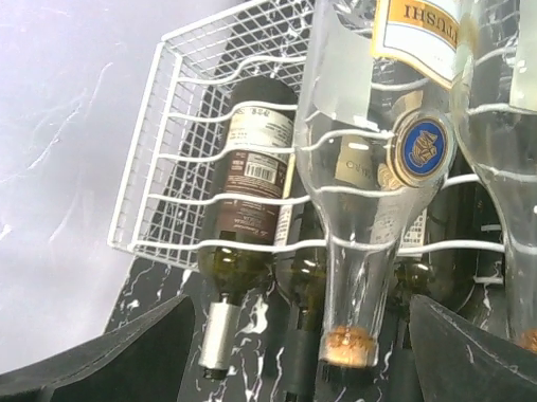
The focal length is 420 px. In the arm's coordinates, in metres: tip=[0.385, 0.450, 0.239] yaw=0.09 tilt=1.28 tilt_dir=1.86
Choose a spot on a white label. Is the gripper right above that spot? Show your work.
White label: pixel (415, 30)
Where the gripper would land: (377, 333)
Gap right in the picture ≈ 0.044 m
Gap up in the picture ≈ 0.137 m
Picture right, in the arm's axes = (cos(yaw), sin(yaw)) = (cos(0.09), sin(0.09)) = (0.996, 0.090)
Picture up, in the arm's axes = (-sin(yaw), cos(yaw)) = (-0.090, 0.996)
Move = gap right × picture right + gap up × picture up = 0.044 × (0.996, 0.090) + 0.137 × (-0.090, 0.996) = (0.031, 0.140) m
Target = tip + move = (0.385, 0.450) + (0.031, 0.140) = (0.416, 0.590) m
Distance to move = √(0.031² + 0.140²) = 0.143 m
Lined up (within 0.02 m)? 0.143 ≥ 0.02, so no
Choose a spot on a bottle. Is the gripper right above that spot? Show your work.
Bottle: pixel (234, 271)
Where the gripper would land: (377, 333)
Gap right in the picture ≈ -0.169 m
Gap up in the picture ≈ 0.082 m
Picture right, in the arm's axes = (cos(yaw), sin(yaw)) = (cos(0.09), sin(0.09)) = (0.996, 0.090)
Picture up, in the arm's axes = (-sin(yaw), cos(yaw)) = (-0.090, 0.996)
Move = gap right × picture right + gap up × picture up = -0.169 × (0.996, 0.090) + 0.082 × (-0.090, 0.996) = (-0.176, 0.066) m
Target = tip + move = (0.385, 0.450) + (-0.176, 0.066) = (0.209, 0.516) m
Distance to move = √((-0.176)² + 0.066²) = 0.188 m
Lined up (within 0.02 m)? 0.188 ≥ 0.02, so no
